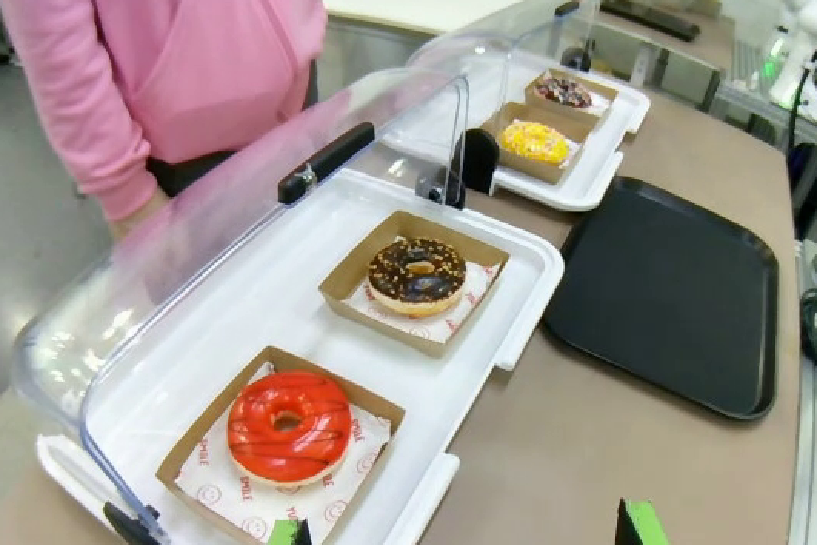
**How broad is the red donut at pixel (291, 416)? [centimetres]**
About 9.2cm, judging by the image.

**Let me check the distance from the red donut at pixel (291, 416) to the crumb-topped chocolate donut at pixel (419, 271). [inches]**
Roughly 7.7in in a straight line.

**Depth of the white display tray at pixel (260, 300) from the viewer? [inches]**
20.6in.

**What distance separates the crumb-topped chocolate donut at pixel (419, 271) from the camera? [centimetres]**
52.8cm, roughly.

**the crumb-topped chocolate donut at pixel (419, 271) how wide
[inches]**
3.6in

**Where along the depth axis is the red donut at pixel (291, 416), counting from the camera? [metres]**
That's 0.410m.

